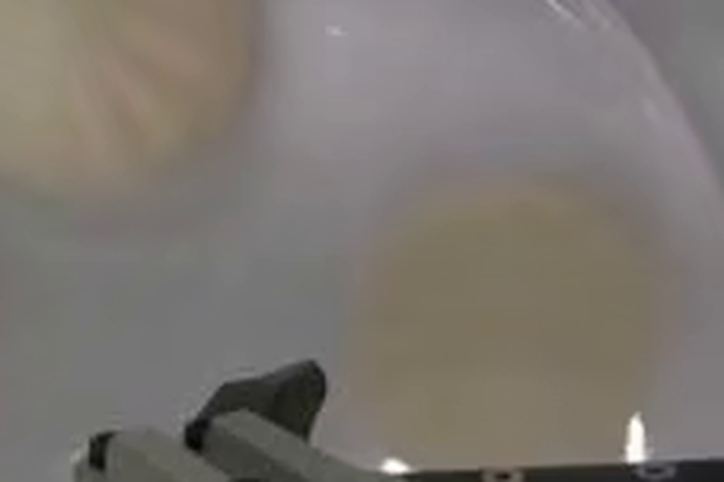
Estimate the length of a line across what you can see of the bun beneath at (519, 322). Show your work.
Physical size ≈ 8.1 cm
Edge pixels: (365, 322), (658, 322)
Size in the image = 658 - 365 = 293 px
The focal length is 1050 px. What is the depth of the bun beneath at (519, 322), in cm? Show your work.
Distance from the camera = focal length · physical size / size in the image = 1050 · 8.1 / 293 = 29.0 cm
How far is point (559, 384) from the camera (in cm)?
29.0
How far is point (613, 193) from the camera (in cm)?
29.3
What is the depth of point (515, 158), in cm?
29.1
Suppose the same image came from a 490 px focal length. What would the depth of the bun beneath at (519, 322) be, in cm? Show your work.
Distance from the camera = focal length · physical size / size in the image = 490 · 8.1 / 293 = 13.5 cm
